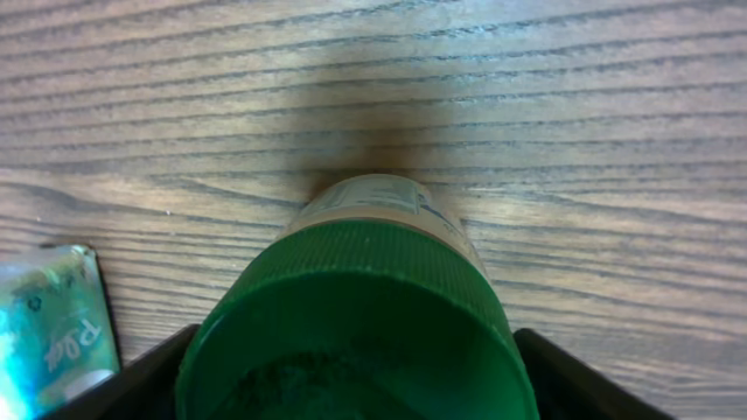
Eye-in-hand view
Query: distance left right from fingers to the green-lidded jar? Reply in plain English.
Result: Around 0.2 cm left.
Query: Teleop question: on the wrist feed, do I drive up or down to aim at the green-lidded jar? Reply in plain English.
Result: In the picture, up.
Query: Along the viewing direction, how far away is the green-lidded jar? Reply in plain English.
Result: Around 5.9 cm.
